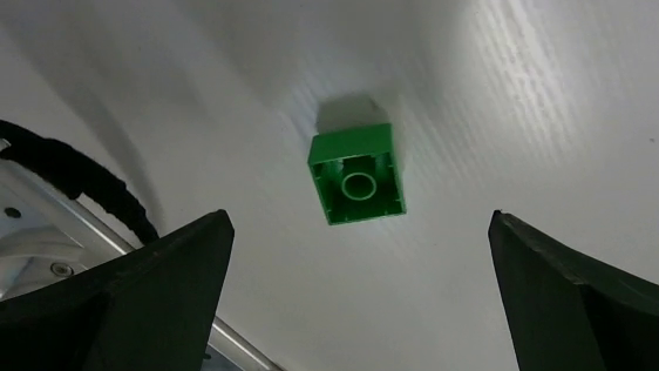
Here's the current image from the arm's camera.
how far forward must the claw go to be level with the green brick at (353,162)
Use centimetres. 3.0 centimetres.
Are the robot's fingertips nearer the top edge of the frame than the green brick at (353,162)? No.
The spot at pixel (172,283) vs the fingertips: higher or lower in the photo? Lower.
